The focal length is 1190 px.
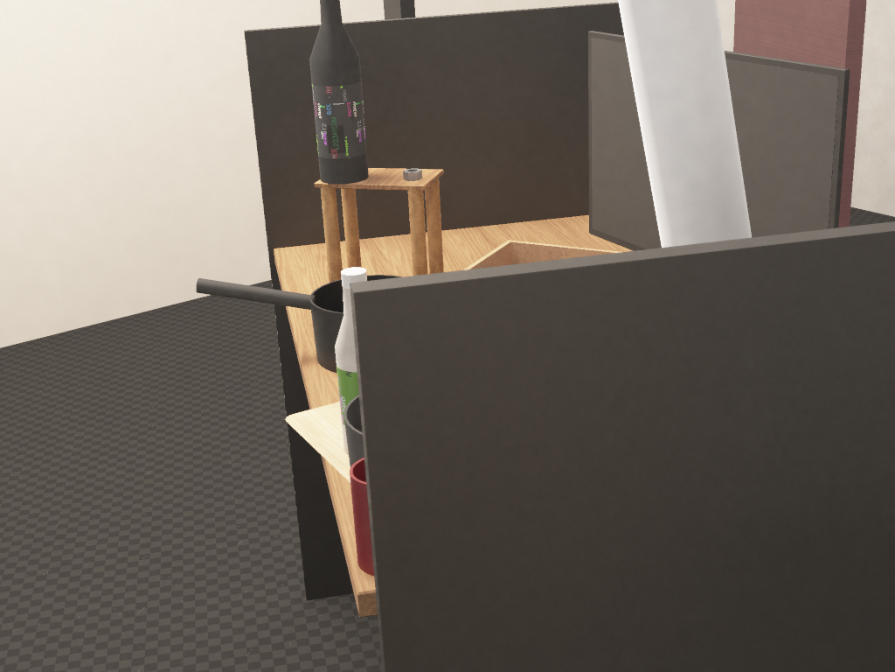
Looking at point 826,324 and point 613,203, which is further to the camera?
point 613,203

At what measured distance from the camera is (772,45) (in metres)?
3.353

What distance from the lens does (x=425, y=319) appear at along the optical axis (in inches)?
30.20

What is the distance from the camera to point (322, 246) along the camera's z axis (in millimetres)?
2289

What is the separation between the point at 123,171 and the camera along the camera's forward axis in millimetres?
4193

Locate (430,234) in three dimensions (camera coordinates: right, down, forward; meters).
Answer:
(-0.027, -0.164, 1.911)

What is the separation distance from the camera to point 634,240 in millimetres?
1884

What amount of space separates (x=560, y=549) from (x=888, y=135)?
15.027 feet

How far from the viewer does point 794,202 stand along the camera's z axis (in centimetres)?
155.2

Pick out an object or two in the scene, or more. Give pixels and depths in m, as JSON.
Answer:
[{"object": "nut", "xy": [412, 174], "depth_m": 1.821}]

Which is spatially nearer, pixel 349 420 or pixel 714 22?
pixel 714 22

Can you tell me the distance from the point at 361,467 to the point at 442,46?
3.983 feet

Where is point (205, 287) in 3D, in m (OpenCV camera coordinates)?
(-0.353, -0.071, 1.730)

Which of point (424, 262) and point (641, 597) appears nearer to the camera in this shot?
point (641, 597)

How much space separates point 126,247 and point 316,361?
8.961ft

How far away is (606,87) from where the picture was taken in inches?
73.27

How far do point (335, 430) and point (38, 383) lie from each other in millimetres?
2550

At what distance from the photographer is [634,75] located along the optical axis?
1.052 m
